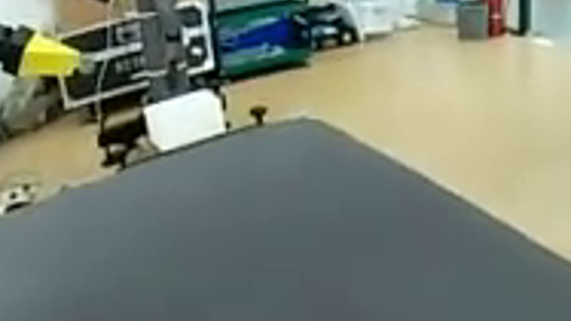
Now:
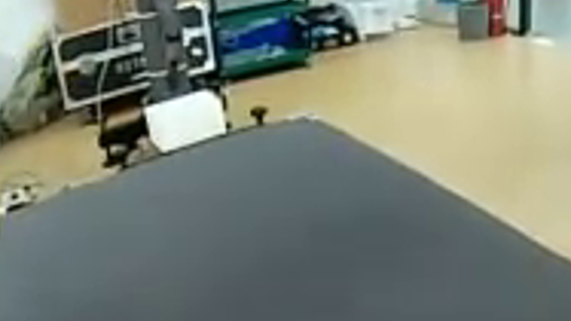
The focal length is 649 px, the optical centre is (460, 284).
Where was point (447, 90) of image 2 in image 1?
[446, 89]
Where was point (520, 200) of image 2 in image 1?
[519, 200]
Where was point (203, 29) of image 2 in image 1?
[202, 28]
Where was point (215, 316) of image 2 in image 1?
[215, 316]
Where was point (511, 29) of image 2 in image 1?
[510, 28]
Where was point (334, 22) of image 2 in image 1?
[333, 22]
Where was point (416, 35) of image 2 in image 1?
[416, 34]
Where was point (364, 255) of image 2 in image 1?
[364, 255]
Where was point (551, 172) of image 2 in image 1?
[550, 172]
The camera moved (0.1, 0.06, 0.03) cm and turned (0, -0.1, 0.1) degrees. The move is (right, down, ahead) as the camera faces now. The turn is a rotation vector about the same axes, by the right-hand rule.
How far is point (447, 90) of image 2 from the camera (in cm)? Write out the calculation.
In image 1: (446, 89)
Lens distortion: too large to triangulate
Estimated depth ≈ 322.6 cm
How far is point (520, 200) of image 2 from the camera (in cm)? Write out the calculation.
In image 1: (519, 200)
Lens distortion: small
Corrected for the turn = (519, 200) rotated by (0, 0.1, -0.1) degrees = (520, 200)
Disparity in x = 520 − 520 = 0 px, too small to triangulate
Estimated depth ≈ 222.2 cm
